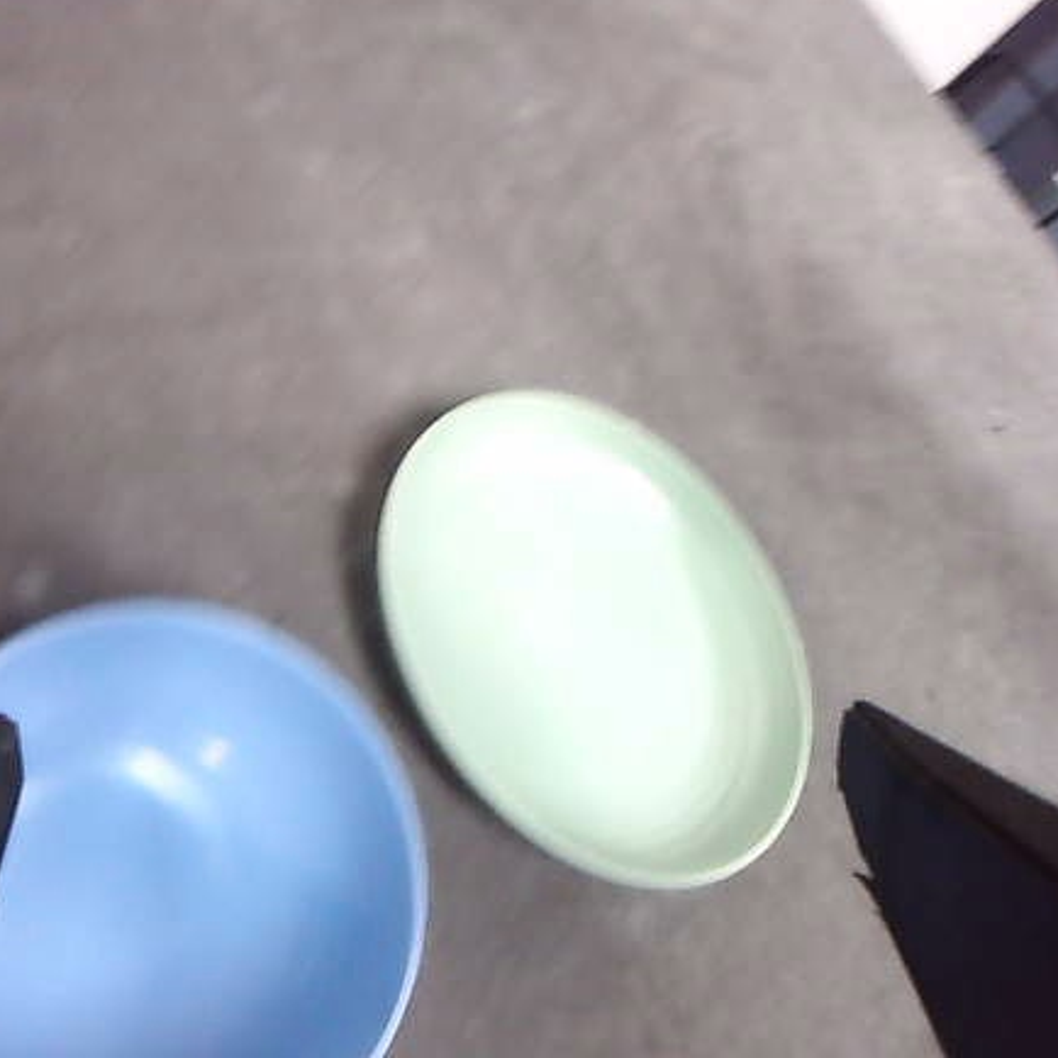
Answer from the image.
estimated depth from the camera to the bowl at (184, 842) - 323 millimeters
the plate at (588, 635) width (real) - 199 millimeters
